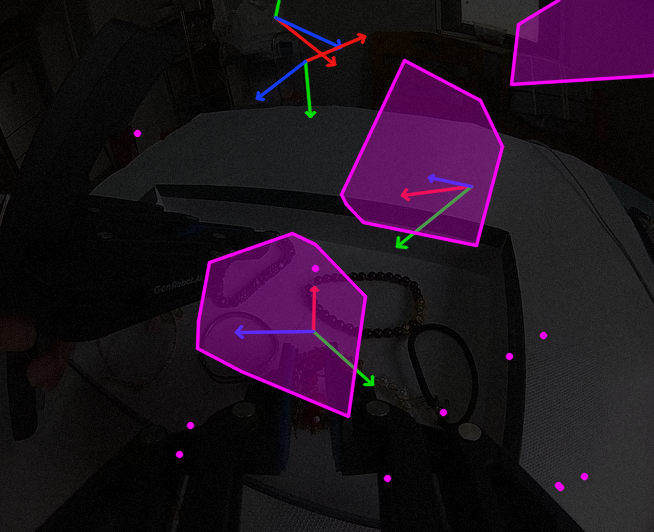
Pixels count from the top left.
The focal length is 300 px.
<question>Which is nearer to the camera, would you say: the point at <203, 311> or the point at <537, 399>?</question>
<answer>point at <537, 399></answer>
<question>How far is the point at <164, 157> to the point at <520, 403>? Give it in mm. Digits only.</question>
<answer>507</answer>
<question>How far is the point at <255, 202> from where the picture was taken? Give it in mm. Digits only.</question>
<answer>219</answer>
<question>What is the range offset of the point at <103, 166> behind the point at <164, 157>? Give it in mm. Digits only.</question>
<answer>2008</answer>
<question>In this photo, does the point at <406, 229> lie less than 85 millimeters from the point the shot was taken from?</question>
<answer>Nope.</answer>
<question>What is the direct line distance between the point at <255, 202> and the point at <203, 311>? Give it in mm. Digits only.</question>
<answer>90</answer>
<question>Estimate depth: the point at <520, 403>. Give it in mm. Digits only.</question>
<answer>93</answer>
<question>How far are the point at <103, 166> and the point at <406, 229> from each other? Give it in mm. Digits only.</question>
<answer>3476</answer>
